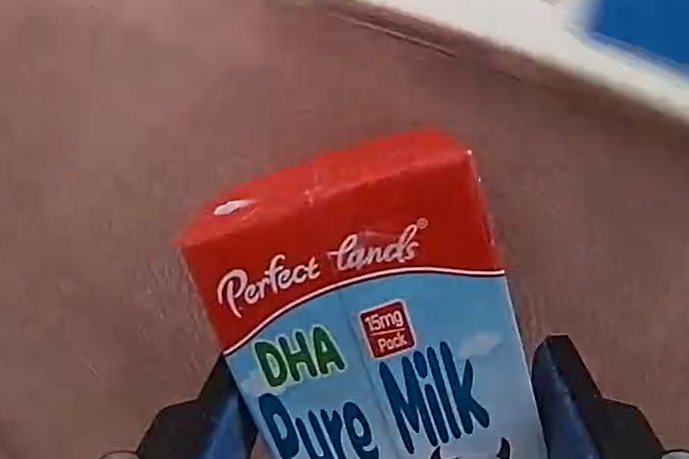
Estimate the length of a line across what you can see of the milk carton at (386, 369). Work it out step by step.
Actual size ≈ 4.7 cm
Edges: (248, 408), (518, 333)
Apparent size = √((518 - 248)² + (408 - 333)²) = 280 px
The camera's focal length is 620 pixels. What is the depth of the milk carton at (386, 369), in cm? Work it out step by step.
Distance = focal length · actual size / apparent size = 620 · 4.7 / 280 = 10.4 cm
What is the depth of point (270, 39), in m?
0.135
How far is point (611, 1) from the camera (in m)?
0.117
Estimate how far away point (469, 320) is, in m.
0.097
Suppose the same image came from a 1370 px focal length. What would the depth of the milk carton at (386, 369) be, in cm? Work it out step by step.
Distance = focal length · actual size / apparent size = 1370 · 4.7 / 280 = 23.0 cm
